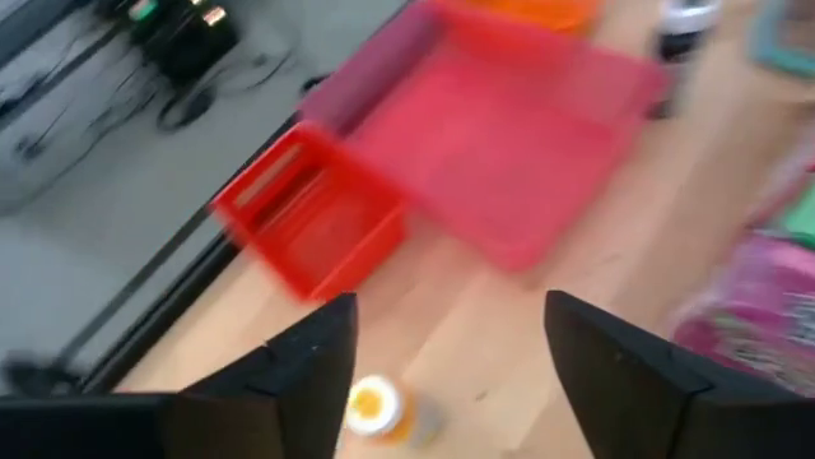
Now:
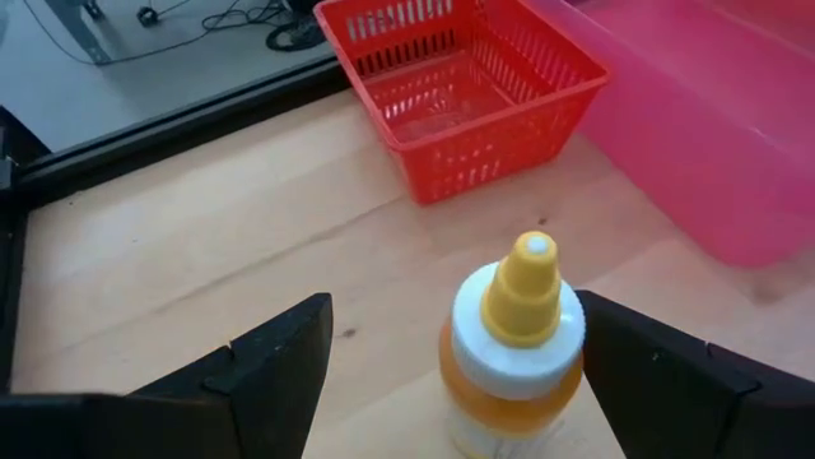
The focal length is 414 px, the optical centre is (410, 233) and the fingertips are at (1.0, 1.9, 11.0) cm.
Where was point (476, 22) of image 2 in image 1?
[321, 156]
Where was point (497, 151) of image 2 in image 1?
[367, 261]
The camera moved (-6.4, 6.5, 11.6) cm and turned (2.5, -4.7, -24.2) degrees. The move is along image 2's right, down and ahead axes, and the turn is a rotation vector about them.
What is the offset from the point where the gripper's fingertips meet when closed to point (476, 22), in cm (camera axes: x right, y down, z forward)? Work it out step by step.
Match in image 1: (321, 156)
Lens distortion: small
Corrected for the turn = (321, 156) rotated by (-2.5, 4.7, 24.2) degrees = (390, 153)
Shift in y = 153 − 22 = 131 px
Pixels from centre = 153 − 233 = -80 px
Depth = (focal length × move down − pixels from centre × move ahead) ÷ shift = (414 × 6.5 − (-80) × 11.6) ÷ 131 = (2691 − (-928)) ÷ 131 = 3619 ÷ 131 = 27.6 cm
Right of the camera = (x − centre x) × depth ÷ focal length = (476 − 410) × 27.6 ÷ 414 = 4.4 cm
Down from the camera = (y − centre y) × depth ÷ focal length = (22 − 233) × 27.6 ÷ 414 = -14.1 cm
From the fingertips = (right, down, depth) − fingertips = (4.4, -14.1, 27.6) − (1.0, 1.9, 11.0) = (3.4, -16.0, 16.6) cm
Between the fingers? no
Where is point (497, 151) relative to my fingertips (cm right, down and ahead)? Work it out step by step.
Match in image 1: (367, 261)
Lens distortion: small
Corrected for the turn = (367, 261) rotated by (-2.5, 4.7, 24.2) degrees = (389, 265)
Shift in y = 265 − 151 = 114 px
Pixels from centre = 265 − 233 = 32 px
Depth = (focal length × move down − pixels from centre × move ahead) ÷ shift = (414 × 6.5 − 32 × 11.6) ÷ 114 = (2691 − 371.2) ÷ 114 = 2319.8 ÷ 114 = 20.3 cm
Right of the camera = (x − centre x) × depth ÷ focal length = (497 − 410) × 20.3 ÷ 414 = 4.3 cm
Down from the camera = (y − centre y) × depth ÷ focal length = (151 − 233) × 20.3 ÷ 414 = -4.0 cm
From the fingertips = (right, down, depth) − fingertips = (4.3, -4.0, 20.3) − (1.0, 1.9, 11.0) = (3.3, -5.9, 9.3) cm
Between the fingers? no
